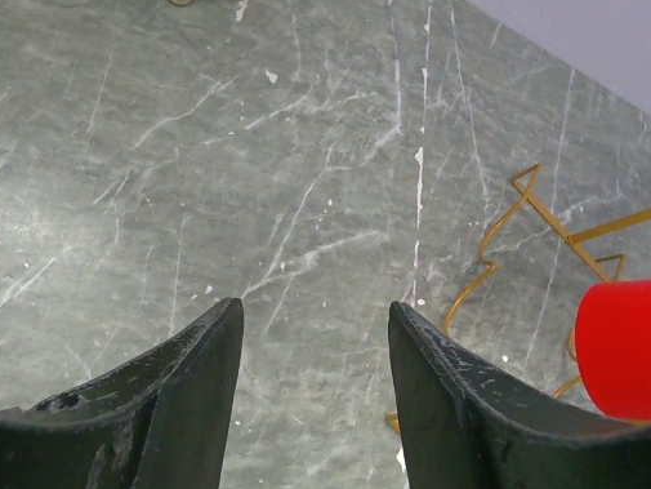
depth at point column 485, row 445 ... 0.073 m
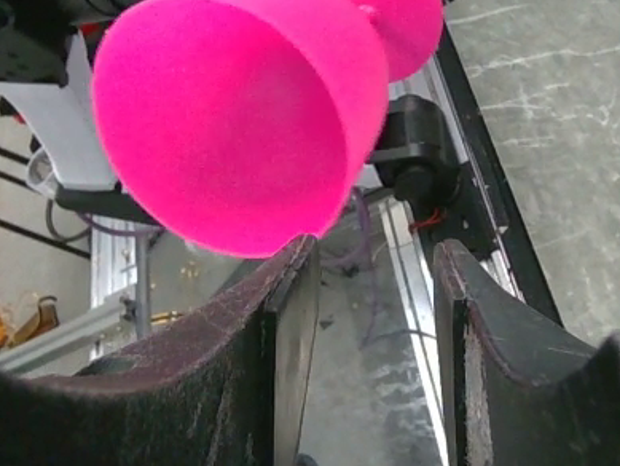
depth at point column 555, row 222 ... 0.616 m
